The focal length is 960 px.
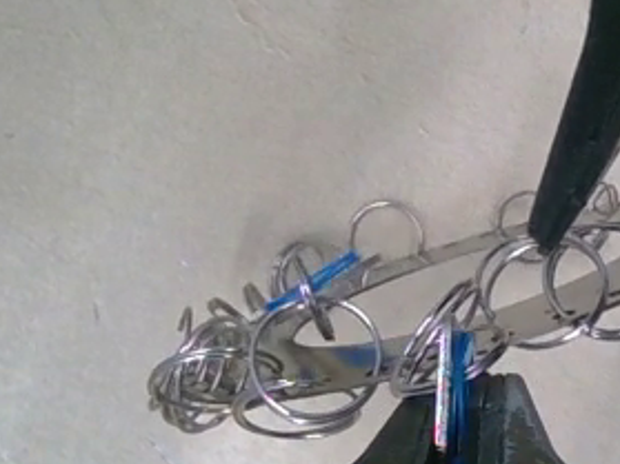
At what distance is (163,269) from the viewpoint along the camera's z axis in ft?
0.986

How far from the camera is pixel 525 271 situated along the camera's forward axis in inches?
11.50

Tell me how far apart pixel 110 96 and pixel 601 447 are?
0.184 m

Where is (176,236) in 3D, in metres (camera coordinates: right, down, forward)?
(-0.037, 0.001, 0.300)

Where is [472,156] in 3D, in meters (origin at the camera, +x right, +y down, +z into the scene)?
(0.051, -0.024, 0.294)

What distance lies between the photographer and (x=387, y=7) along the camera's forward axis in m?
0.295

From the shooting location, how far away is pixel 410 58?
0.968 ft

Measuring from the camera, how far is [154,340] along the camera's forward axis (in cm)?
30.1

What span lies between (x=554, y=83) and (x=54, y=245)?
0.517ft

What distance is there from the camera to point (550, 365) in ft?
0.960

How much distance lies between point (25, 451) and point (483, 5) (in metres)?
0.191

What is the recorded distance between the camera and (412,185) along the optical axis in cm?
29.5

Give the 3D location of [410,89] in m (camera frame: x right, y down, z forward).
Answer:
(0.032, -0.044, 0.295)

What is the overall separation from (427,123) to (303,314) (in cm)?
6.9

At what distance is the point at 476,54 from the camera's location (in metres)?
0.293

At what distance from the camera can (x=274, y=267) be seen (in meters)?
0.298
